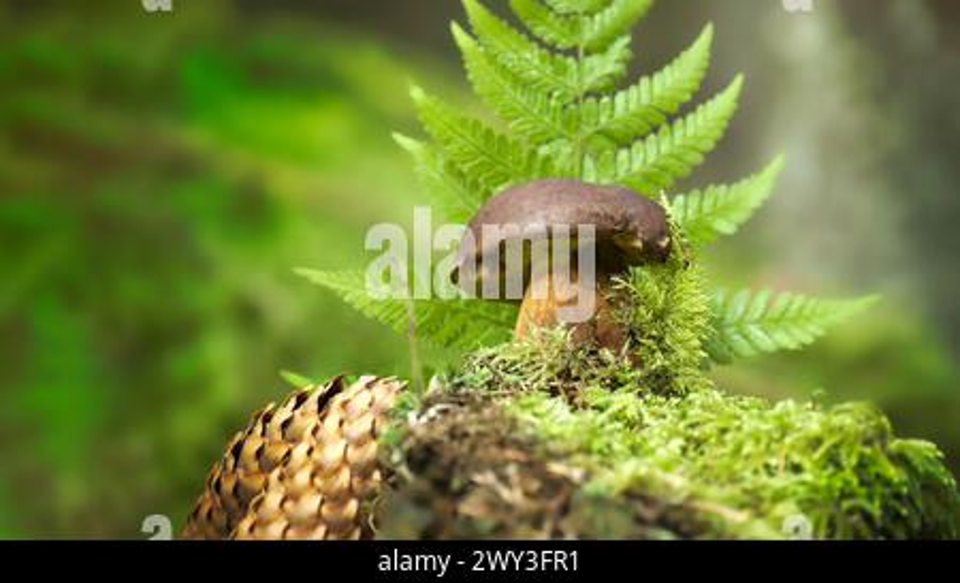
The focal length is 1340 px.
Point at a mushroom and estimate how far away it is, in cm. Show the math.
Pixel: (570, 257)
Edge pixels: (457, 265), (668, 240)
Apparent size = √((668 - 457)² + (265 - 240)²) = 212 px
Actual size ≈ 6.0 cm
Depth = focal length × actual size / apparent size = 1340 × 6.0 / 212 = 37.9 cm
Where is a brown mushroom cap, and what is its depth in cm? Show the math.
Pixel: (570, 208)
Edge pixels: (468, 225), (666, 223)
Apparent size = √((666 - 468)² + (225 - 223)²) = 198 px
Actual size ≈ 5.5 cm
Depth = focal length × actual size / apparent size = 1340 × 5.5 / 198 = 37.2 cm
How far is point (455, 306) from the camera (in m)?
0.439
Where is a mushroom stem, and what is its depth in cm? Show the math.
Pixel: (570, 297)
Edge pixels: (523, 297), (626, 329)
Apparent size = √((626 - 523)² + (329 - 297)²) = 108 px
Actual size ≈ 3.1 cm
Depth = focal length × actual size / apparent size = 1340 × 3.1 / 108 = 38.5 cm
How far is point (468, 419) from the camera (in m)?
0.313
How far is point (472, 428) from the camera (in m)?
0.309
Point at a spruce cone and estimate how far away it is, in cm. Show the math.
Pixel: (301, 468)
Edge pixels: (184, 537), (402, 387)
Apparent size = √((402 - 184)² + (537 - 387)²) = 265 px
Actual size ≈ 6.6 cm
Depth = focal length × actual size / apparent size = 1340 × 6.6 / 265 = 33.4 cm
